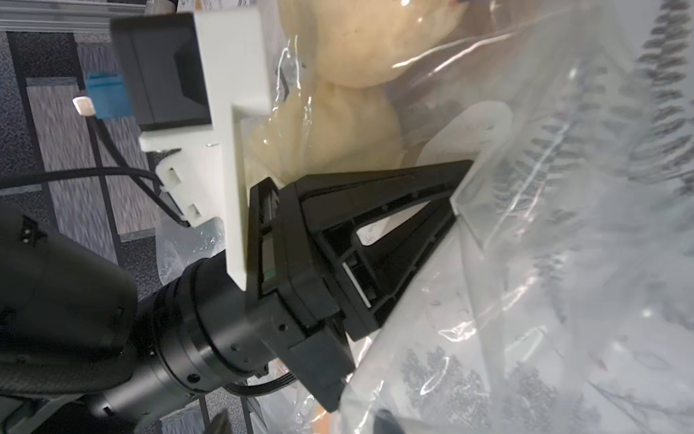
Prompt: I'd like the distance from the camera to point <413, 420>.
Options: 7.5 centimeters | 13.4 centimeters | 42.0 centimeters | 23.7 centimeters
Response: 23.7 centimeters

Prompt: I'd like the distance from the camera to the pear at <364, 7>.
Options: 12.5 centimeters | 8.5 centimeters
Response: 12.5 centimeters

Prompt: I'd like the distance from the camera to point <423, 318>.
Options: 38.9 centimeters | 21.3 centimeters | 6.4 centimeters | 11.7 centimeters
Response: 21.3 centimeters

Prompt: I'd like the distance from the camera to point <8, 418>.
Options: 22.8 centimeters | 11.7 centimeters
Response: 11.7 centimeters

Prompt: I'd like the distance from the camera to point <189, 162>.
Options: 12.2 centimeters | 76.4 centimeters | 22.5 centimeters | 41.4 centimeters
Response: 12.2 centimeters

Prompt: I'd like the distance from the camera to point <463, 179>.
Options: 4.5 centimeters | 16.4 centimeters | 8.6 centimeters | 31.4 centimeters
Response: 16.4 centimeters

